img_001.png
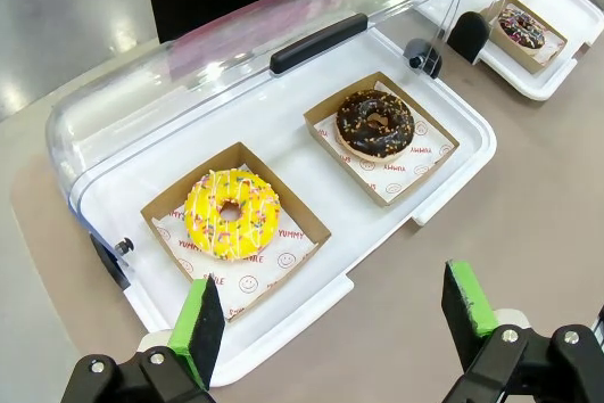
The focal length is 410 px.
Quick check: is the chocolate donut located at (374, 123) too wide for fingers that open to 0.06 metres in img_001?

Yes

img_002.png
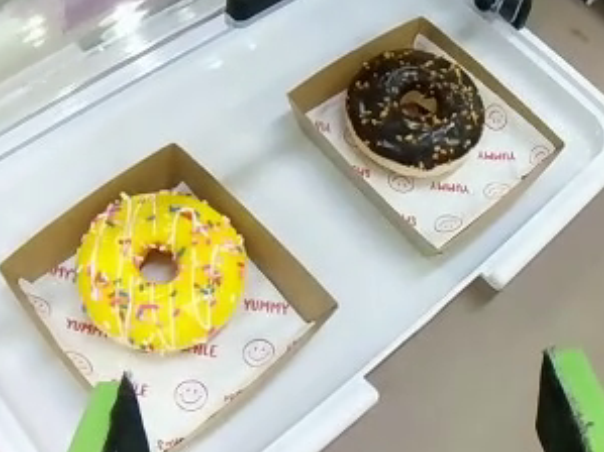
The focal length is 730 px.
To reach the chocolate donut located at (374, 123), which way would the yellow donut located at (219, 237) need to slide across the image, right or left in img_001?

Right

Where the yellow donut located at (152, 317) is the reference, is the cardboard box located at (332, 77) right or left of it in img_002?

Right

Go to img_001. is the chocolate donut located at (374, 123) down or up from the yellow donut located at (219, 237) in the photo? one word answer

Up

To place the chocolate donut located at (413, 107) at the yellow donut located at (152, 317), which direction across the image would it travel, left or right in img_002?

Left

